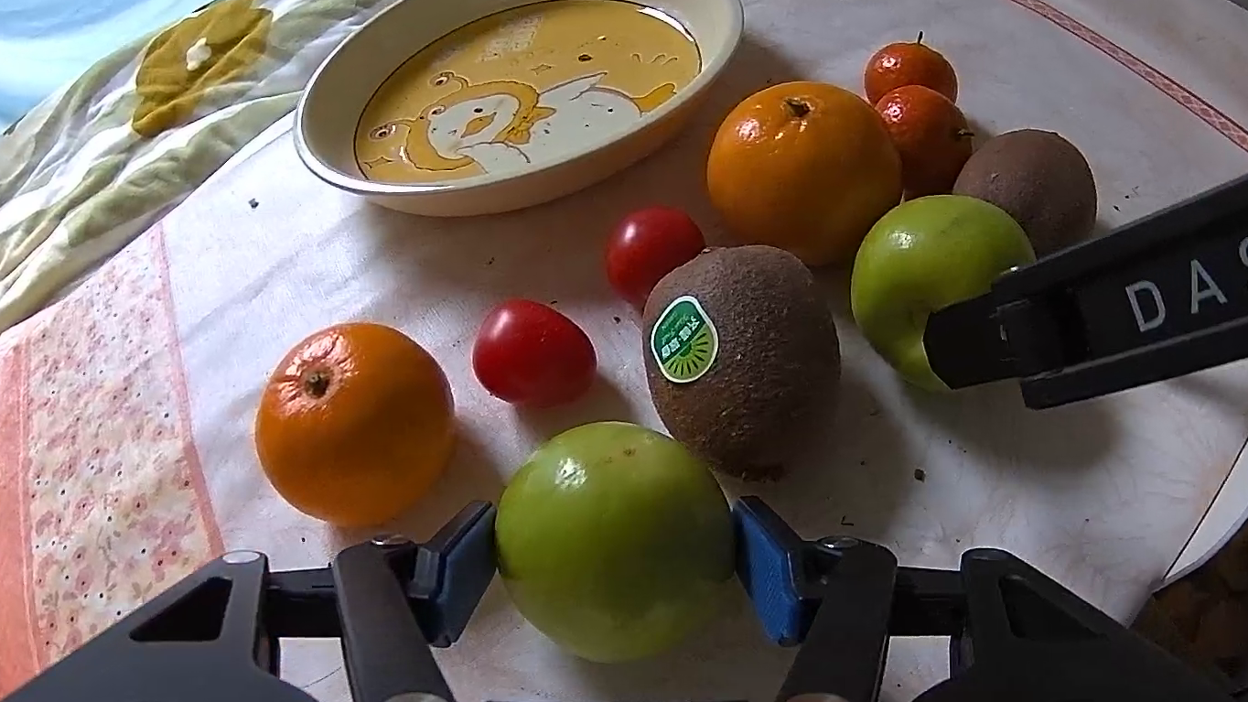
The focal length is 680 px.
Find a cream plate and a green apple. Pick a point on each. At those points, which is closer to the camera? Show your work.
Cream plate: at (527, 77), depth ≈ 29.7 cm
Green apple: at (614, 532), depth ≈ 12.1 cm
Comparison: 12.1 < 29.7
Closer: green apple
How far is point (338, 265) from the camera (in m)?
0.257
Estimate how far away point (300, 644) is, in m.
0.172
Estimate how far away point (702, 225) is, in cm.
23.4
